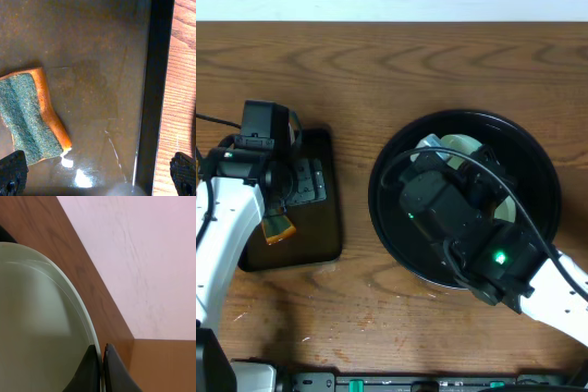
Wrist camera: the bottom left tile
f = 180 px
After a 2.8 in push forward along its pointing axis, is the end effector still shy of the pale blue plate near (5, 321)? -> no
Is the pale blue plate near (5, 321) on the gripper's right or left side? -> left
